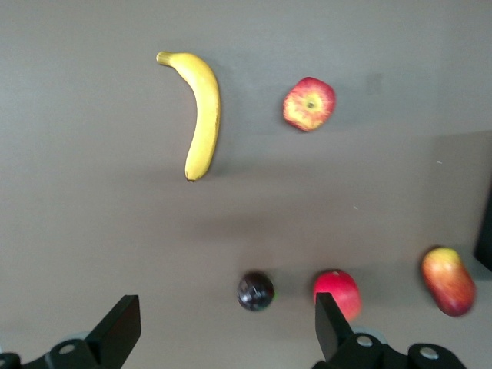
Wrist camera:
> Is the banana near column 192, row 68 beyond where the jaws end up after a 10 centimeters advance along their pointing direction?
Yes.
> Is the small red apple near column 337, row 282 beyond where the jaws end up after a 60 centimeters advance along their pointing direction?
No.
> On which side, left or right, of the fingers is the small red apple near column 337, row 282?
Easy: right.
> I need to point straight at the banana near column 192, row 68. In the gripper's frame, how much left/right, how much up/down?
The in-plane displacement from the gripper axis to the banana near column 192, row 68 amounts to 6.7 centimeters to the left and 20.5 centimeters up.
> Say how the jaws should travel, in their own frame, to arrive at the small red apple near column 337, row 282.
It's 14.9 centimeters to the right, 11.2 centimeters down and 29.2 centimeters forward.
